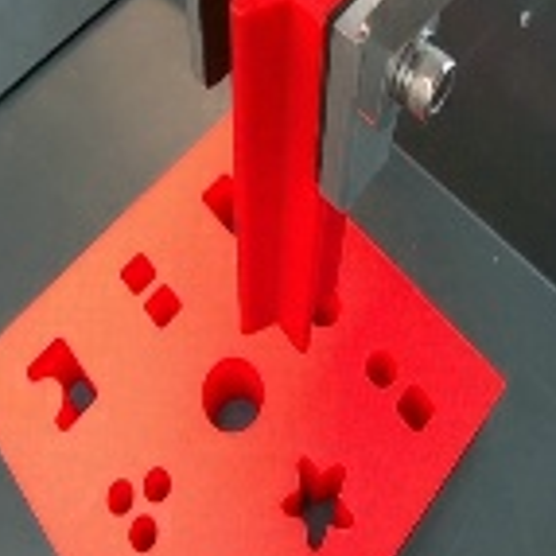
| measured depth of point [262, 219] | 15.4 centimetres |
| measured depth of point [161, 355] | 36.4 centimetres |
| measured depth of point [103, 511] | 33.0 centimetres |
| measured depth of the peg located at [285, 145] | 14.0 centimetres |
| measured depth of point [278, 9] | 11.7 centimetres |
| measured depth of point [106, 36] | 53.6 centimetres |
